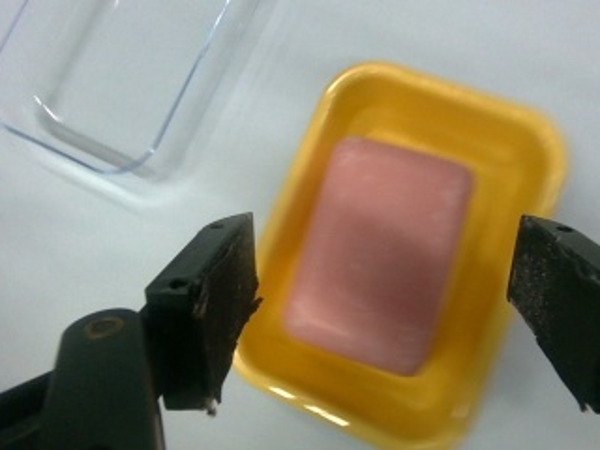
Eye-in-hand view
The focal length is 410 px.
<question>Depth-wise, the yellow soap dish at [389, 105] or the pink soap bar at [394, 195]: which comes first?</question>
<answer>The pink soap bar</answer>
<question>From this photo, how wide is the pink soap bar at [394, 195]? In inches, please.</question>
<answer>2.0 inches</answer>
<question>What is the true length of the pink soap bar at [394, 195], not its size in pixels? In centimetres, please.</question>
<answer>7.4 centimetres</answer>
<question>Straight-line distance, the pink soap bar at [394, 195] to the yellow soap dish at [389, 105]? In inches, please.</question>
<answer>1.8 inches</answer>
